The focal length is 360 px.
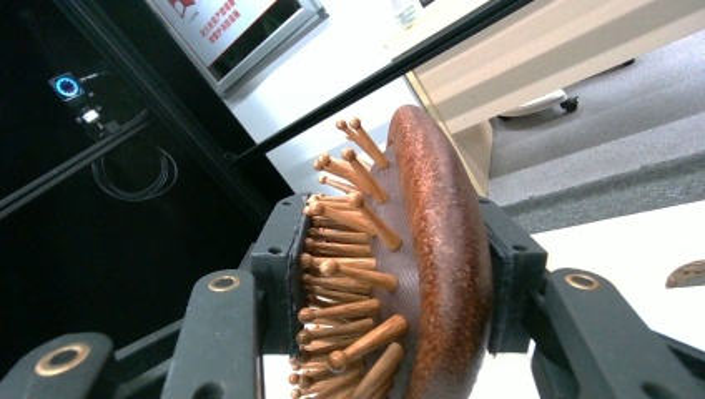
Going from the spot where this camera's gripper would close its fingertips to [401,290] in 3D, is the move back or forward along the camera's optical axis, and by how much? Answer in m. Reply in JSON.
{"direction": "back", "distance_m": 0.030}

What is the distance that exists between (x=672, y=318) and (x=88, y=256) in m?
1.391

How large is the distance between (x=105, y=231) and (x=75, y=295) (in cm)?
21.1

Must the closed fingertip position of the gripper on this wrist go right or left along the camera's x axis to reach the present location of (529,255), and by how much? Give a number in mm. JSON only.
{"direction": "right", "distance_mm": 30}

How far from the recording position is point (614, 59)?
3.439 ft

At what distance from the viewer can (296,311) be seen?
3.28 inches

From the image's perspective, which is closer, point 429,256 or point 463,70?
point 429,256

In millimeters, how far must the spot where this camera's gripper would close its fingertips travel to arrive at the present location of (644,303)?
222

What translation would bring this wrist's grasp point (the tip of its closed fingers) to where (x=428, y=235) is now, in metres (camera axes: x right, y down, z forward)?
(0.006, 0.001, -0.041)

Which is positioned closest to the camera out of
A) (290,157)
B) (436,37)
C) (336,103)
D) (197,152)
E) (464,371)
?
(464,371)

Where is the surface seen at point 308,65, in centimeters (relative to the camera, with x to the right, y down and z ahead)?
(-15.8, -49.0, 132.4)

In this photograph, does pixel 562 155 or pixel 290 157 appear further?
pixel 290 157

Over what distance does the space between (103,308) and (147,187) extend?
0.431 meters

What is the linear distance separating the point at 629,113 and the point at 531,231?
638 mm

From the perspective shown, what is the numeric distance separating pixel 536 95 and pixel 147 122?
1360 mm

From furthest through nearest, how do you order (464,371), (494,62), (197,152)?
(197,152) > (494,62) > (464,371)

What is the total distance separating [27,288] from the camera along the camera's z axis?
1015mm

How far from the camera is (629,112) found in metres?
1.345

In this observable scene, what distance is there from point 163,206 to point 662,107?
183.1cm

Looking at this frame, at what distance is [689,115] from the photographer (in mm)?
1166

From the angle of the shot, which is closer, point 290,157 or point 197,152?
point 197,152

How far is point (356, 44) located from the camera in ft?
4.000

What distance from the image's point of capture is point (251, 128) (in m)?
1.587

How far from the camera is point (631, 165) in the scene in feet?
3.759

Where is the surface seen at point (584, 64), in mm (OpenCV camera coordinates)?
(701, -407, 1079)

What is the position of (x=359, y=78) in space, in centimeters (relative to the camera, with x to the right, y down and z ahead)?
(3.0, -42.8, 128.6)

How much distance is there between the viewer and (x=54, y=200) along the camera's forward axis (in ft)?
3.635
